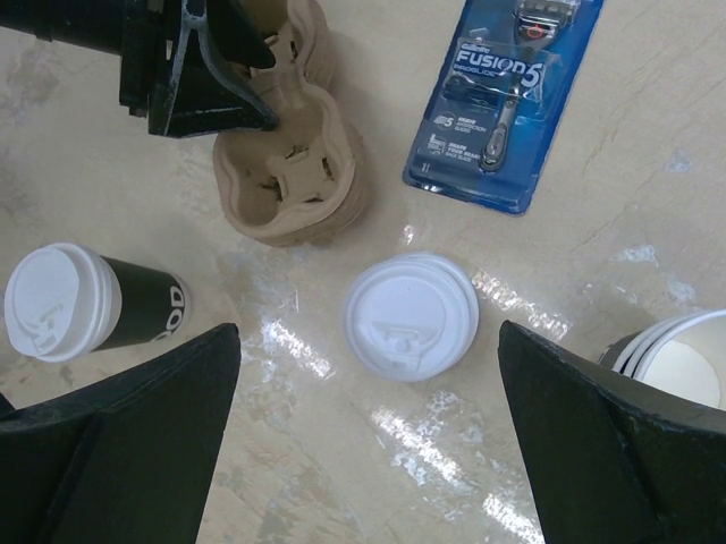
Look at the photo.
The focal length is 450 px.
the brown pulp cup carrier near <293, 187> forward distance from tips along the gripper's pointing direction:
202 mm
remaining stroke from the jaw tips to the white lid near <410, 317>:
110 mm
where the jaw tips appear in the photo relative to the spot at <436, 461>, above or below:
above
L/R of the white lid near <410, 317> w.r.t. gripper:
right
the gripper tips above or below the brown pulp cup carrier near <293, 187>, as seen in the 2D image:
below
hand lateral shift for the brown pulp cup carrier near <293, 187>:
left: 62 mm
